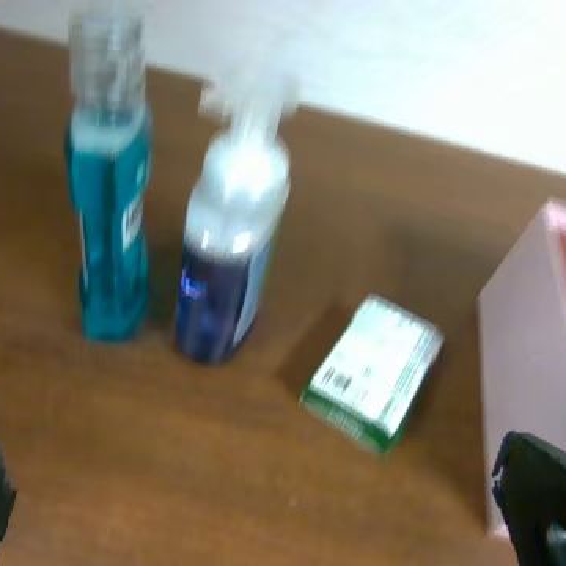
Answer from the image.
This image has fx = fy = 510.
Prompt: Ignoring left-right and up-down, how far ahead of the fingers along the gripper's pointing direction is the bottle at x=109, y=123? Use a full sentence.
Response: Along where the gripper points, the separation between its tips and the bottle at x=109, y=123 is 0.156 m.

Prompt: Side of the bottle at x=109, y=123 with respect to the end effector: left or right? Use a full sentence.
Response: For alignment with the bottle at x=109, y=123, the direction of travel is left.

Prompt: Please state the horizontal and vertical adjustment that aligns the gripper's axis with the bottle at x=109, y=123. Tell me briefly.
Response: The gripper should go 0.064 m left and 0.038 m up.

